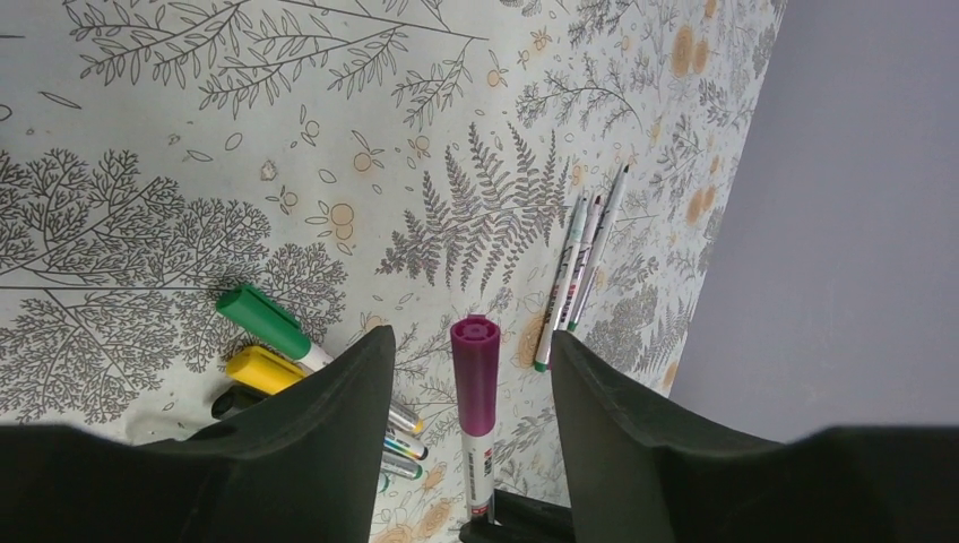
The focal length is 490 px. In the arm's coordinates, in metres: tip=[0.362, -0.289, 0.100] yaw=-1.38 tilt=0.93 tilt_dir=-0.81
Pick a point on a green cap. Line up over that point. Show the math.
Green cap: at (244, 304)
Spot straight below the gripper: (313, 261)
Offset right in the picture ≈ -0.034 m
Offset up in the picture ≈ -0.005 m
Picture right, in the arm's axes = (cos(yaw), sin(yaw)) = (cos(-1.38), sin(-1.38)) = (0.190, -0.982)
Picture up, in the arm's axes = (-sin(yaw), cos(yaw)) = (0.982, 0.190)
Move = offset right · picture right + offset up · picture up = -0.034 · (0.190, -0.982) + (-0.005) · (0.982, 0.190) = (-0.011, 0.032) m
New position = tip + move = (0.362, -0.289) + (-0.011, 0.032) = (0.351, -0.257) m
Distance to move = √((-0.011)² + 0.032²) = 0.034 m
Lined up before moving (within 0.02 m)? 0.034 ≥ 0.02, so no
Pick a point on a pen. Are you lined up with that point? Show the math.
Pen: at (561, 289)
Spot straight below the gripper: (313, 261)
Offset right in the picture ≈ 0.181 m
Offset up in the picture ≈ -0.074 m
Picture right, in the arm's axes = (cos(yaw), sin(yaw)) = (cos(-1.38), sin(-1.38)) = (0.190, -0.982)
Picture up, in the arm's axes = (-sin(yaw), cos(yaw)) = (0.982, 0.190)
Move = offset right · picture right + offset up · picture up = 0.181 · (0.190, -0.982) + (-0.074) · (0.982, 0.190) = (-0.038, -0.192) m
New position = tip + move = (0.362, -0.289) + (-0.038, -0.192) = (0.324, -0.481) m
Distance to move = √((-0.038)² + (-0.192)²) = 0.196 m
Lined up (within 0.02 m)? 0.196 ≥ 0.02, so no
